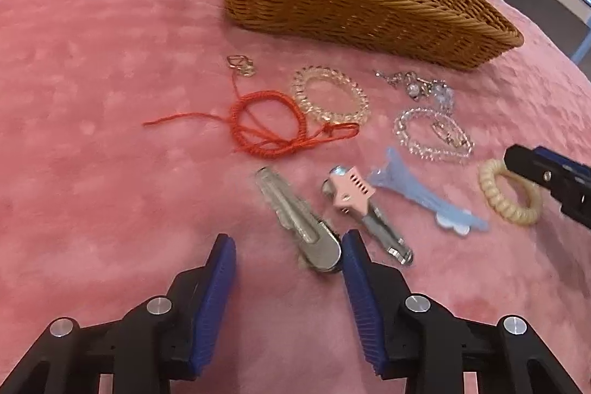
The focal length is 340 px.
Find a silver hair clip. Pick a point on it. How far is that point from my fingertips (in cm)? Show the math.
Where the fingertips would meet: pixel (287, 246), depth ≈ 13.1 cm
Silver hair clip: pixel (296, 218), depth ≈ 13.9 cm
Ahead = object depth − fingertip depth = 13.9 − 13.1 = 0.8 cm
Right of the fingertips ≈ 0.4 cm
Down from the fingertips ≈ -1.0 cm
Distance = √(ahead² + right² + down²) = √(0.8² + 0.4² + (-1.0)²) = 1.3 cm
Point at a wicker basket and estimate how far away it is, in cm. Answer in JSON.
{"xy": [358, 11], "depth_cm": 21.9}
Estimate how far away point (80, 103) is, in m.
0.15
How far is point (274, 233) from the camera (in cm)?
13.5
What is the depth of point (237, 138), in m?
0.16
